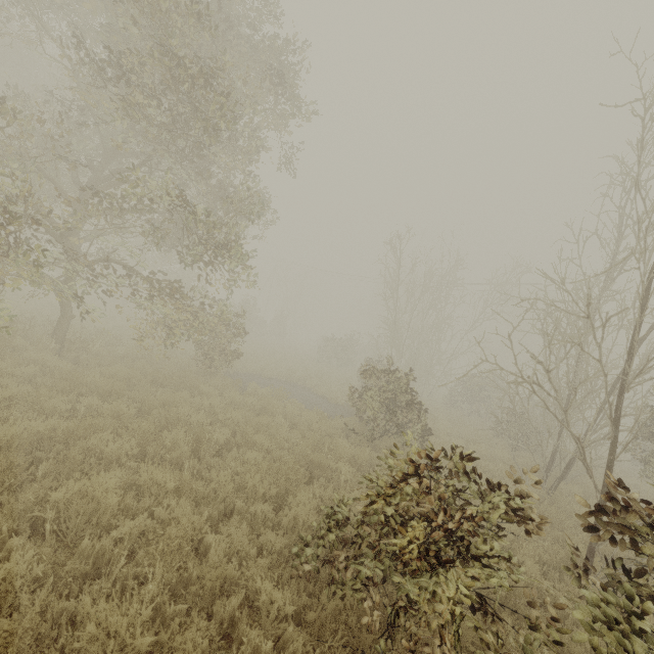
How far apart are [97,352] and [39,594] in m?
9.37

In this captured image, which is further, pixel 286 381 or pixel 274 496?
pixel 286 381

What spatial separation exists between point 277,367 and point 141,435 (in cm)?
1335

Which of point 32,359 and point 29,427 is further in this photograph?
point 32,359

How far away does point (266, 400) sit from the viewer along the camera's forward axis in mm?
10297

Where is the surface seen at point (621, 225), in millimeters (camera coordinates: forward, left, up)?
(9984, -9002, 3105)

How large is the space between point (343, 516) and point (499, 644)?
168cm

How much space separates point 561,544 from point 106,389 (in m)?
10.1

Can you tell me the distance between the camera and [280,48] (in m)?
9.84

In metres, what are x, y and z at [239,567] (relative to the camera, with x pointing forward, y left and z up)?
(4.16, 1.11, -3.06)

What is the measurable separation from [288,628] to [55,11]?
1584 centimetres

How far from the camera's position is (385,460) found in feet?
11.1

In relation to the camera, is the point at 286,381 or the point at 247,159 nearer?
the point at 247,159

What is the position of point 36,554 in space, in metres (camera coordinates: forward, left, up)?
(3.41, 3.03, -2.37)

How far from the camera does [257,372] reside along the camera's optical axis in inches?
696

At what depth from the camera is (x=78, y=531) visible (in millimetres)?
3926

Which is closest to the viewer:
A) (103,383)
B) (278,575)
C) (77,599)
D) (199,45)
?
(77,599)

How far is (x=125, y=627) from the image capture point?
2514 millimetres

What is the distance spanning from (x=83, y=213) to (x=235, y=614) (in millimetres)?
12021

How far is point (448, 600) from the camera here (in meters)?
2.67

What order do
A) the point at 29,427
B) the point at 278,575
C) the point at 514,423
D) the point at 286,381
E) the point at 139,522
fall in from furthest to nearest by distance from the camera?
the point at 286,381, the point at 514,423, the point at 29,427, the point at 278,575, the point at 139,522

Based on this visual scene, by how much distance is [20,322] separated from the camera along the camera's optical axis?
10828 millimetres
